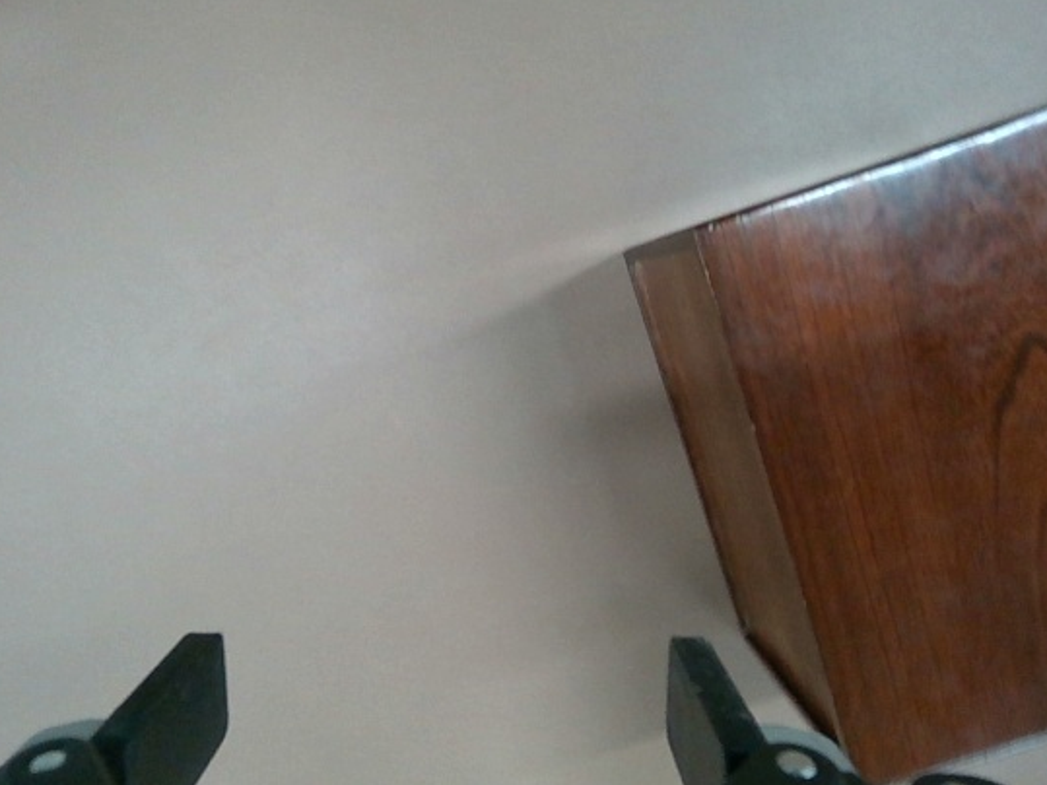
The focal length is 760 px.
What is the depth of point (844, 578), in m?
0.420
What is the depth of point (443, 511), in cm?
63.5
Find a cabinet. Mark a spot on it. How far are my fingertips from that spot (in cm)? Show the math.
Where the fingertips would meet: at (446, 677), depth ≈ 16.4 cm
Cabinet: at (927, 442), depth ≈ 41.0 cm
Forward = object depth - fingertip depth = 41.0 - 16.4 = 24.6 cm
Right of the fingertips ≈ 24.8 cm
Down from the fingertips ≈ -3.5 cm
Straight-line distance = √(forward² + right² + down²) = √(24.6² + 24.8² + (-3.5)²) = 35.1 cm
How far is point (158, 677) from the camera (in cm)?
13.1
